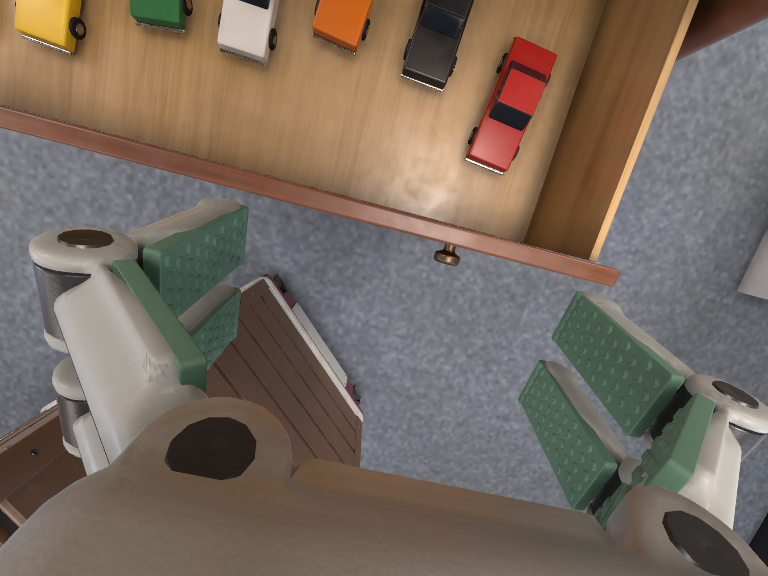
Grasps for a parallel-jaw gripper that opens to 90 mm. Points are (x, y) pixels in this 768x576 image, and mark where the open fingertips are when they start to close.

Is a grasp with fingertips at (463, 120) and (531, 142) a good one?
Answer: Yes

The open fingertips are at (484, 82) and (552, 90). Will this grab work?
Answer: Yes

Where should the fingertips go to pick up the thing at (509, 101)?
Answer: [[476, 92], [536, 126]]

